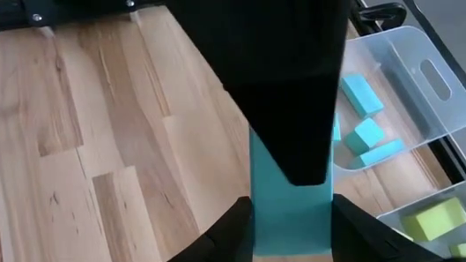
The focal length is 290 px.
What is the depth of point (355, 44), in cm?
35.1
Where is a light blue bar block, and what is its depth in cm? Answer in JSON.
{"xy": [292, 207], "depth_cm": 9.7}
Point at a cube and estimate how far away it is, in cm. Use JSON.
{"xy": [431, 223], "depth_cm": 31.0}
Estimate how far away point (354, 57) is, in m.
0.393
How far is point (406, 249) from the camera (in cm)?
6.5
